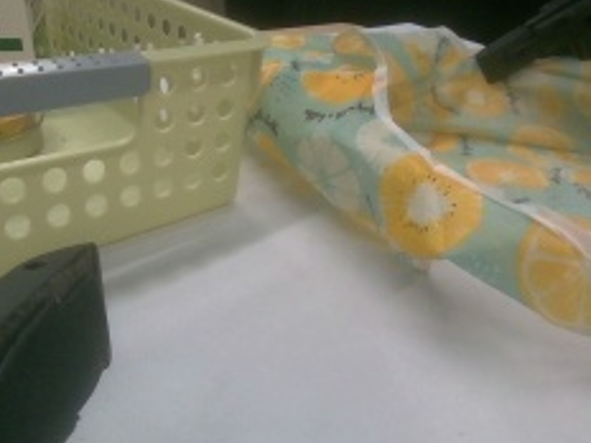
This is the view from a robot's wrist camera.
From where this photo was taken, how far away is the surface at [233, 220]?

26.7 cm

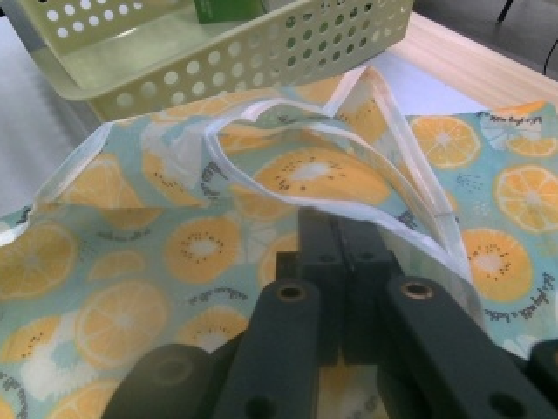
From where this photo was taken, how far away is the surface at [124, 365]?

20.2 cm

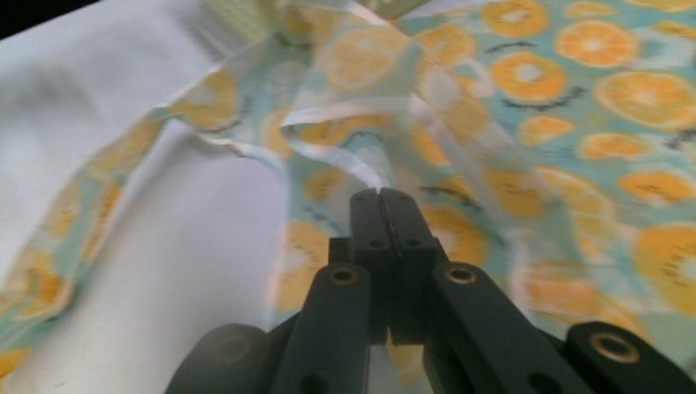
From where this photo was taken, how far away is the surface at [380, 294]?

7.9 cm

